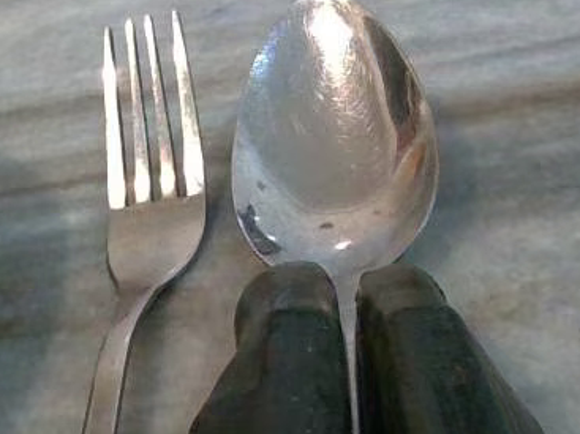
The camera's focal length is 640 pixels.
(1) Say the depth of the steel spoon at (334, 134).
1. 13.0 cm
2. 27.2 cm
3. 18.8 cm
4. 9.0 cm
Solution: 1
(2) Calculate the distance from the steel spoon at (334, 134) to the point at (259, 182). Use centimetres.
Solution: 1.8 cm
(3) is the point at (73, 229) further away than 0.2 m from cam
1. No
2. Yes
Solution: 1
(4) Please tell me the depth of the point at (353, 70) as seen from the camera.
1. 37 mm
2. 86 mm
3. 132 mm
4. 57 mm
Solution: 3
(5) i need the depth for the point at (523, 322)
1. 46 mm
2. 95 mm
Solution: 2
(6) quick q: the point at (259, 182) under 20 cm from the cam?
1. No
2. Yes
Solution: 2
